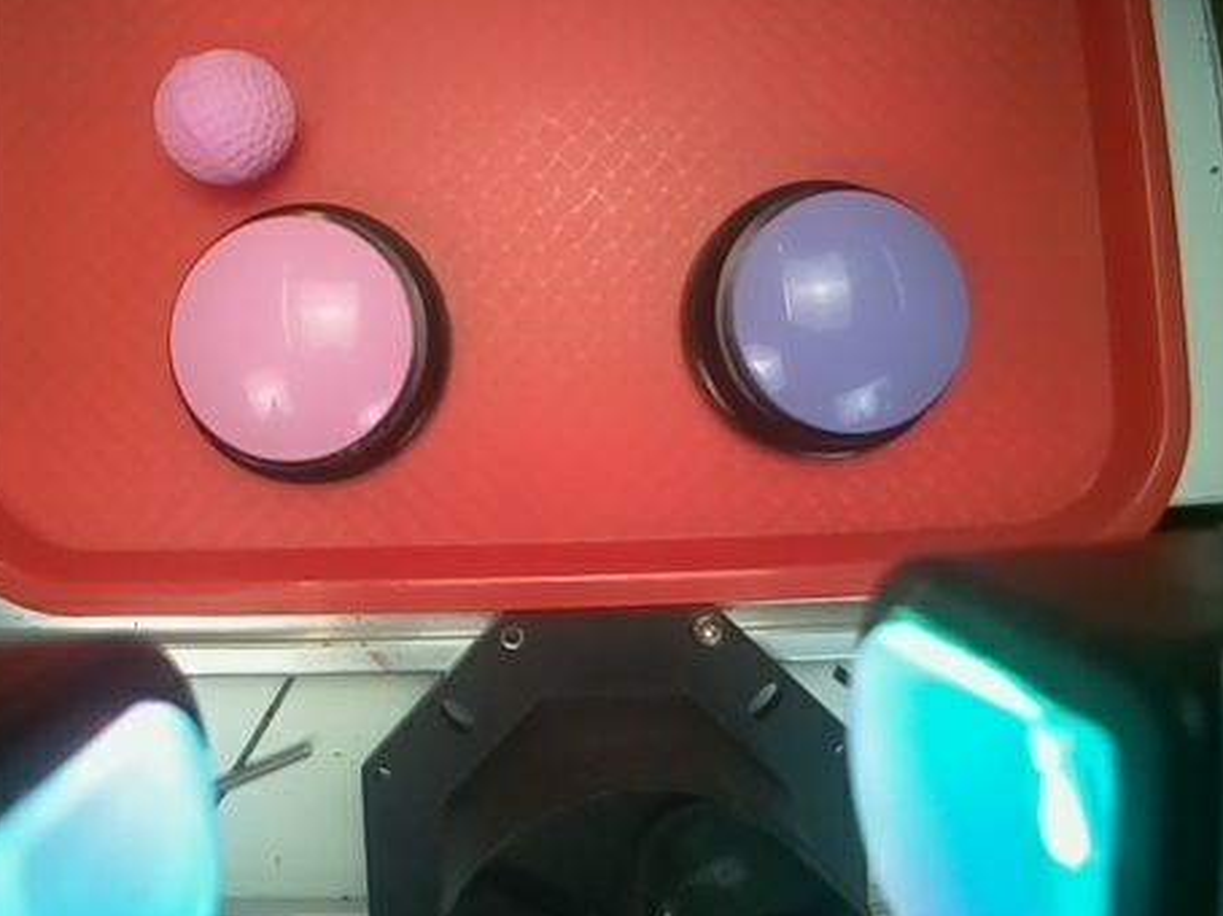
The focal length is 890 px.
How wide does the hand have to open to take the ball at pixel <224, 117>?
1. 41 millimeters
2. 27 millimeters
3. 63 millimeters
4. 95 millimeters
1
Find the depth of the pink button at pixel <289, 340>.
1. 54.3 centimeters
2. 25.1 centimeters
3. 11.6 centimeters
2
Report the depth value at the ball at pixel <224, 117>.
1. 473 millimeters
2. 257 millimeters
2
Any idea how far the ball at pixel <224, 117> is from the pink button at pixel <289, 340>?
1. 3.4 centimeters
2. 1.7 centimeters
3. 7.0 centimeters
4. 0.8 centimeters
3
